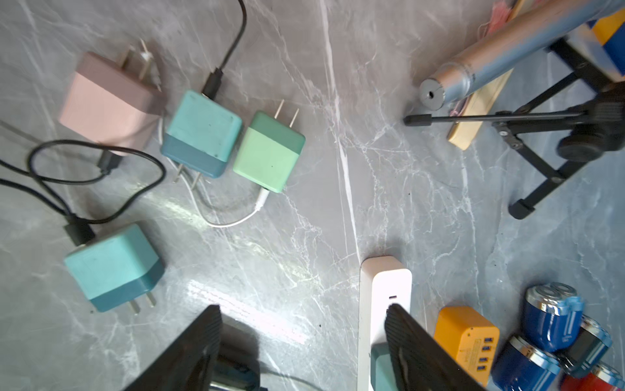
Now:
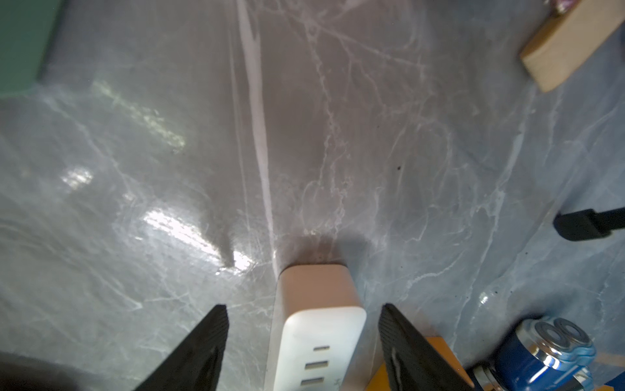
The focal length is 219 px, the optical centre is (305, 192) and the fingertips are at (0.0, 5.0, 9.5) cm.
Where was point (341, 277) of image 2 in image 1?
[393, 260]
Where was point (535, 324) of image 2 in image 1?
[535, 288]
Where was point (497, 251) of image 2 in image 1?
[481, 234]
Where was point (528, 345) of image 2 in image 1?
[535, 304]
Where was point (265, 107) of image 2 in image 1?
[349, 178]
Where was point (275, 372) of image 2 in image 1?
[370, 316]
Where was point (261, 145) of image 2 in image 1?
[348, 193]
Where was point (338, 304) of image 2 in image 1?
[396, 264]
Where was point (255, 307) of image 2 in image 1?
[349, 283]
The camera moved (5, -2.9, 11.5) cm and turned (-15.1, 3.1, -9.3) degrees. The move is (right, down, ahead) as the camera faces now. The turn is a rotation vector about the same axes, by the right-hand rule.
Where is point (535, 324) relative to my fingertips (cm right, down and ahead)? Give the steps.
Match in image 1: (535, 288)
Lens distortion: small
With the camera's turn undone = (535, 288) rotated by (15.1, -3.1, 9.3) degrees = (481, 252)
Parallax in y = 252 - 324 = -72 px
Pixels from centre = 252 - 192 = 60 px
Depth = (focal length * move down - pixels from centre * move ahead) / parallax = (219 * (-2.9) - 60 * 11.5) / (-72) = (-635.1 - 690) / (-72) = -1325.1 / (-72) = 18.4 cm
Right of the camera ≈ 19.4 cm
Down from the camera ≈ 10.4 cm
From the fingertips = (right, down, depth) - fingertips = (19.4, 10.4, 18.4) - (0.0, 5.0, 9.5) = (19.4, 5.4, 8.9) cm
Between the fingers? no
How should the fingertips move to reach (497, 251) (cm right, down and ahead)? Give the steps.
Match in image 1: (481, 234)
Lens distortion: small
With the camera's turn undone = (481, 234) rotated by (15.1, -3.1, 9.3) degrees = (454, 201)
Parallax in y = 201 - 251 = -50 px
Pixels from centre = 201 - 192 = 9 px
Depth = (focal length * move down - pixels from centre * move ahead) / parallax = (219 * (-2.9) - 9 * 11.5) / (-50) = (-635.1 - 103.5) / (-50) = -738.6 / (-50) = 14.8 cm
Right of the camera ≈ 13.0 cm
Down from the camera ≈ 3.8 cm
From the fingertips = (right, down, depth) - fingertips = (13.0, 3.8, 14.8) - (0.0, 5.0, 9.5) = (13.0, -1.2, 5.3) cm
Between the fingers? no
